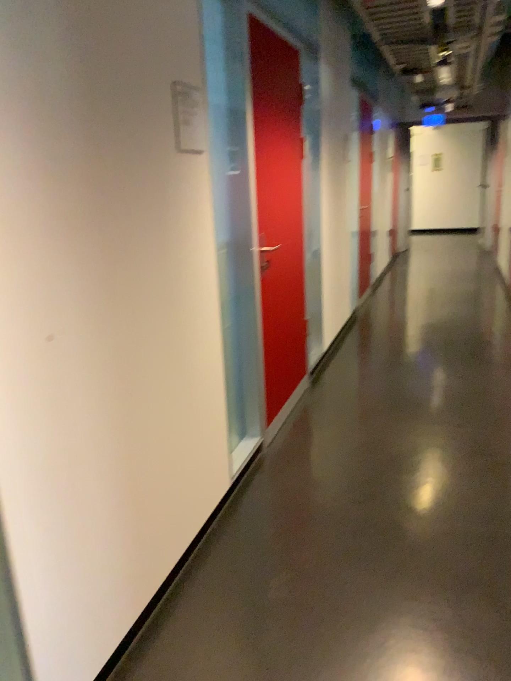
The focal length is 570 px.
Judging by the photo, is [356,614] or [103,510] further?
[356,614]

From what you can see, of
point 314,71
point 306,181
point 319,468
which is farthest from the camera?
point 306,181

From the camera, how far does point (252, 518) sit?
238 cm

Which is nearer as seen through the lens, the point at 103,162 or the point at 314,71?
the point at 103,162

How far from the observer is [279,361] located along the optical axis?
317 centimetres

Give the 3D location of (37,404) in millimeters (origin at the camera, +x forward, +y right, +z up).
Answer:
(1285, -492, -162)

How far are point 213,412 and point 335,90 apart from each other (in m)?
2.83

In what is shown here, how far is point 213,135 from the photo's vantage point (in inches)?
84.5

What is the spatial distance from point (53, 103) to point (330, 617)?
5.56ft

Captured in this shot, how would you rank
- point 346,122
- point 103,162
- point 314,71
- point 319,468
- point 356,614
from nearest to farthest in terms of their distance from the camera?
point 103,162
point 356,614
point 319,468
point 314,71
point 346,122

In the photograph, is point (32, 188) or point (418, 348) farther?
point (418, 348)

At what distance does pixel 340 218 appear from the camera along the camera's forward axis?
14.7ft

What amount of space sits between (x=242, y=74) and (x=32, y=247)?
1.60 m

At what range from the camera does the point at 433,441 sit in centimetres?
300

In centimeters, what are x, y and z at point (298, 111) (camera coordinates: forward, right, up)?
(320, 25, 125)

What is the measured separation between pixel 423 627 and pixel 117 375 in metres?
1.23

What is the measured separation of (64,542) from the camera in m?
1.40

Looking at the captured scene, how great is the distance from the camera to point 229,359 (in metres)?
2.57

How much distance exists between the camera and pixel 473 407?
135 inches

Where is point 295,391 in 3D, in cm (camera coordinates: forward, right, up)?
(344, 25, -35)

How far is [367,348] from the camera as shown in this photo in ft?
15.3

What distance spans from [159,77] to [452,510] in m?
2.00

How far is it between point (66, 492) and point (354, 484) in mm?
1558
